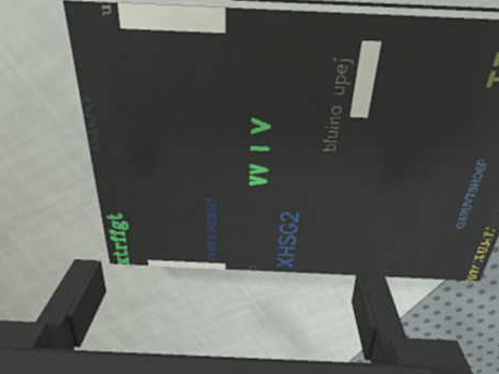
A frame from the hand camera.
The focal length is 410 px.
Compute the left/right, up/down and forward/back components of the move to the book, in the hand frame. Answer in cm.
Answer: Right: 2.9 centimetres / up: 4.2 centimetres / forward: 3.8 centimetres.
How far left/right must the TCP travel to sit in line with pixel x=23, y=257 (cm)?
Answer: Left: 12.2 centimetres.
how far forward must the claw go to be level with pixel x=23, y=257
Answer in cm.
Answer: ~6.7 centimetres.
